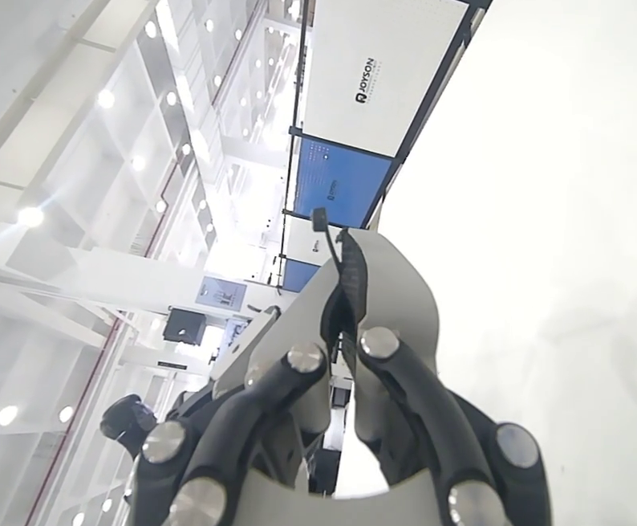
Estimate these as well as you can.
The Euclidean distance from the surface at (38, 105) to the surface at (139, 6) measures 196 centimetres.
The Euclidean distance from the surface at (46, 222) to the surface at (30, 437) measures 306 centimetres.
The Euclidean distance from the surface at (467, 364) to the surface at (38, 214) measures 575 centimetres.
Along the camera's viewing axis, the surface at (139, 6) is 516 centimetres out.
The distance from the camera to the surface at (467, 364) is 26 centimetres.
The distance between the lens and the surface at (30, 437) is 542 centimetres.
